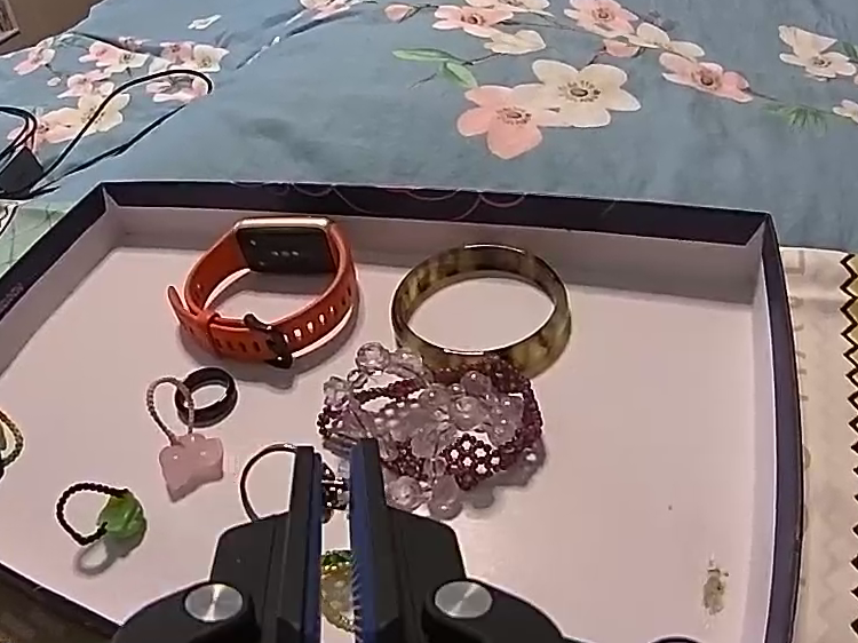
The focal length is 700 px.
Trimming the image from the bottom edge upward, which of the orange watch at pixel <290, 243> or the pink charm at pixel <188, 460> stays visible longer?
A) the orange watch B) the pink charm
A) the orange watch
In which direction, left or right, would the tray at pixel <658, 516> travel across the frame if it were taken away from the middle?
A) left B) right
B) right
